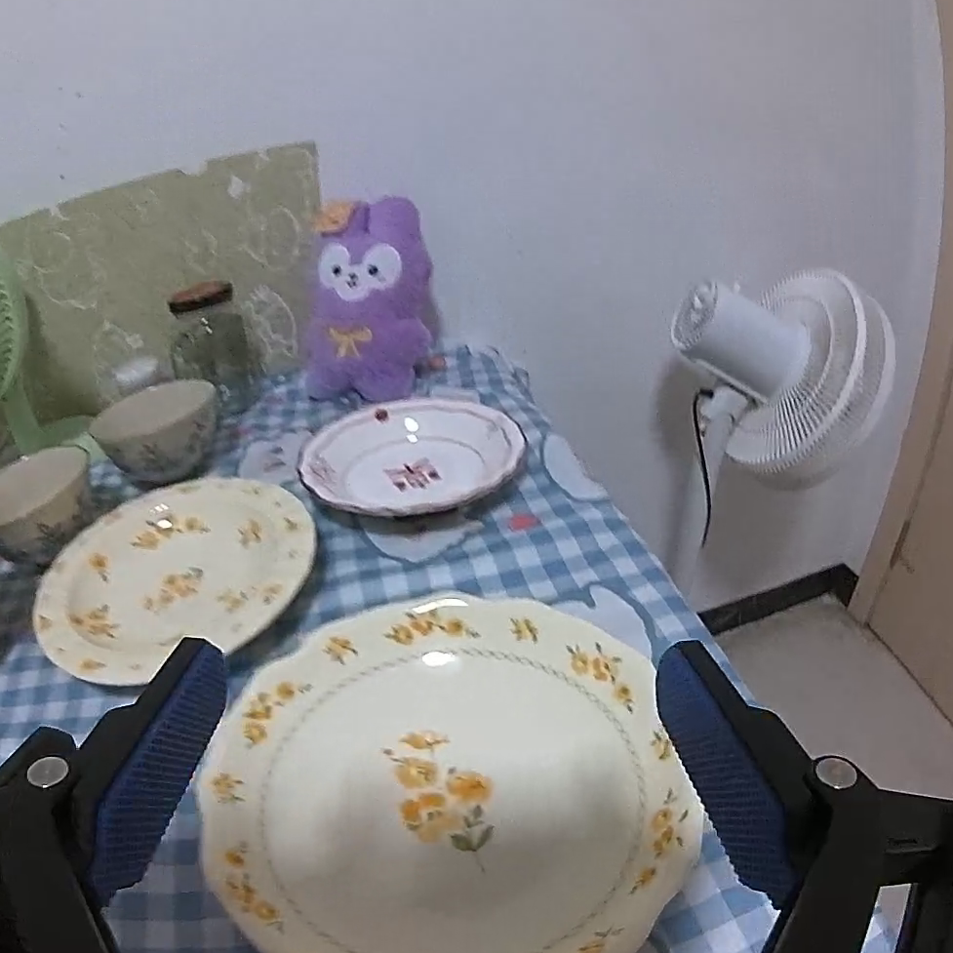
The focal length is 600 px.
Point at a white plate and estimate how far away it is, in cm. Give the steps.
Location: (404, 458)
Endpoints: (300, 471), (524, 443)
Size in the image = sqrt((524 - 300)**2 + (471 - 443)**2) = 226 px
Physical size ~ 17.4 cm
Depth = focal length * physical size / size in the image = 600 * 17.4 / 226 = 46.2 cm
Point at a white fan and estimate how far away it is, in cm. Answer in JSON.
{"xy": [799, 366], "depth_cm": 60.4}
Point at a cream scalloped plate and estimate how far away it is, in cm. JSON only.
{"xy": [209, 560], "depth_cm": 40.9}
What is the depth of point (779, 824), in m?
0.063
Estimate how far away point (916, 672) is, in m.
0.959
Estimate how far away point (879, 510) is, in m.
1.060
